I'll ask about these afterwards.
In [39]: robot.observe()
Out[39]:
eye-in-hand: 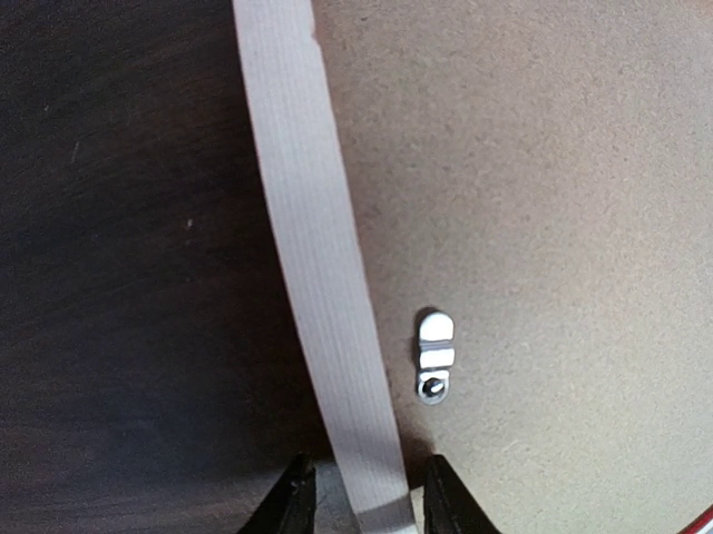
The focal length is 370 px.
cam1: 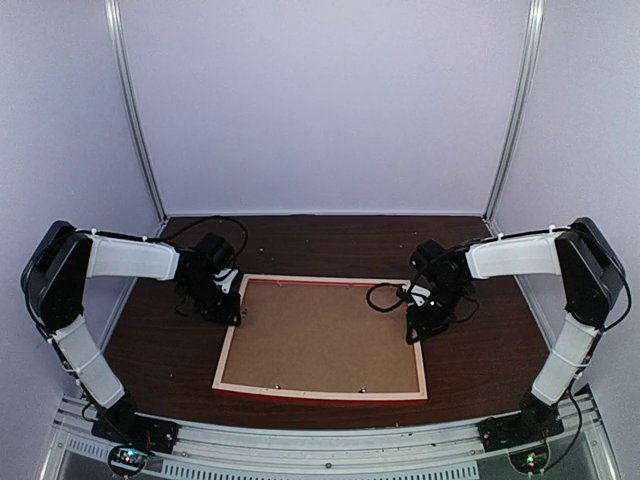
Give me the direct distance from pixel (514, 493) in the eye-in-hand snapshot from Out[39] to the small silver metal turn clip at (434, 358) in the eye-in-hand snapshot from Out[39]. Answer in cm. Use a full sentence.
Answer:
The Euclidean distance from pixel (514, 493) in the eye-in-hand snapshot from Out[39] to the small silver metal turn clip at (434, 358) in the eye-in-hand snapshot from Out[39] measures 6.6 centimetres.
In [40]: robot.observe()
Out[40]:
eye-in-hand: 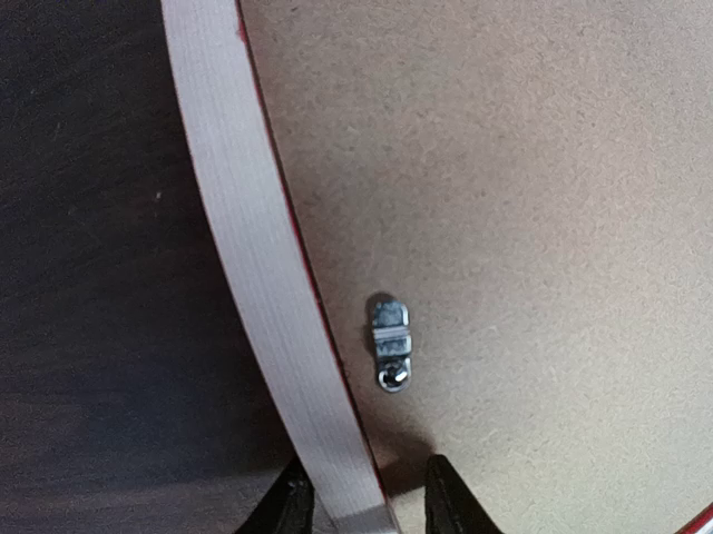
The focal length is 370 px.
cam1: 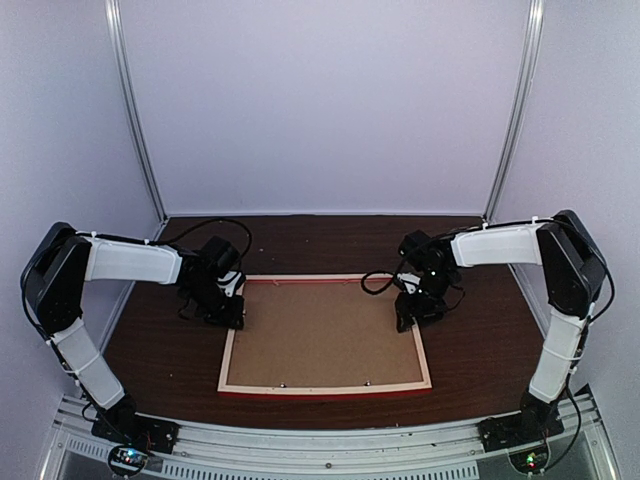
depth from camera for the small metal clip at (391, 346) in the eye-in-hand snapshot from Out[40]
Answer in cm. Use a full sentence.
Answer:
The range from the camera to the small metal clip at (391, 346) in the eye-in-hand snapshot from Out[40] is 8.6 centimetres.
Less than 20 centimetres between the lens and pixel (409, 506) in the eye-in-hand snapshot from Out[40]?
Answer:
Yes.
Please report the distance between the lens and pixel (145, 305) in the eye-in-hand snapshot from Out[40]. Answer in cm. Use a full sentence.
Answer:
From the lens, pixel (145, 305) in the eye-in-hand snapshot from Out[40] is about 8.6 centimetres away.
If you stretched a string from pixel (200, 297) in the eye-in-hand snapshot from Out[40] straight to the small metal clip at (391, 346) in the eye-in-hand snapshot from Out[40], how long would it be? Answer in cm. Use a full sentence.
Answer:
Pixel (200, 297) in the eye-in-hand snapshot from Out[40] and the small metal clip at (391, 346) in the eye-in-hand snapshot from Out[40] are 4.8 centimetres apart.
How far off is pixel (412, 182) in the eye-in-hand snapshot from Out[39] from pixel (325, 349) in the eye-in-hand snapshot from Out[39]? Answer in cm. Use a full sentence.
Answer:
The real-world distance between pixel (325, 349) in the eye-in-hand snapshot from Out[39] and pixel (412, 182) in the eye-in-hand snapshot from Out[39] is approximately 4.2 centimetres.
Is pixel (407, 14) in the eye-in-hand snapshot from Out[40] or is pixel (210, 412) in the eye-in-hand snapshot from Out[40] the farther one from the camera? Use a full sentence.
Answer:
Between pixel (210, 412) in the eye-in-hand snapshot from Out[40] and pixel (407, 14) in the eye-in-hand snapshot from Out[40], the one that lies farther from the camera is pixel (210, 412) in the eye-in-hand snapshot from Out[40].
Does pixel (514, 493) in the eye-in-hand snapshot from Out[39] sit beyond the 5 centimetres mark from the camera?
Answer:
Yes.
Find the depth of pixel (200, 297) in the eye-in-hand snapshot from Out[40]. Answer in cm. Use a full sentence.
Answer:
As far as I can tell, pixel (200, 297) in the eye-in-hand snapshot from Out[40] is 8.7 centimetres from the camera.
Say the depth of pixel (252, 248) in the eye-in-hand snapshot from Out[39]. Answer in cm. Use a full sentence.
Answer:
Measured from the camera, pixel (252, 248) in the eye-in-hand snapshot from Out[39] is 8.4 centimetres away.
